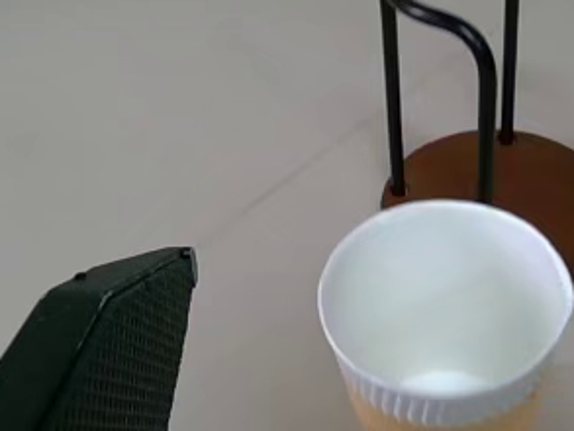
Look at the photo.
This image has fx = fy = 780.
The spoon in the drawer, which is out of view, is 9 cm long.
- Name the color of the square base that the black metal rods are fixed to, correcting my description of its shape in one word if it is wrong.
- Round
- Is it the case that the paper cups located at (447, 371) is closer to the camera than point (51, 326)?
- No
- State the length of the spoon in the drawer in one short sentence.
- The spoon in the drawer is 9 cm long.
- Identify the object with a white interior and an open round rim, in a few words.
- A paper cup
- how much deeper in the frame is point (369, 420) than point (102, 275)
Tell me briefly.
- by 15 cm
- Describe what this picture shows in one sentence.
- A paper cup with a white inside stands on a pale surface near a brown round base with black rods, with a dark gripper finger at the lower left.
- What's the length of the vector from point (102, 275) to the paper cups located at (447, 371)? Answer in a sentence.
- I'd say 21 cm.
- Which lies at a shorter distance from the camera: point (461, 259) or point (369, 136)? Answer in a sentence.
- Pretty sure it's point (461, 259).
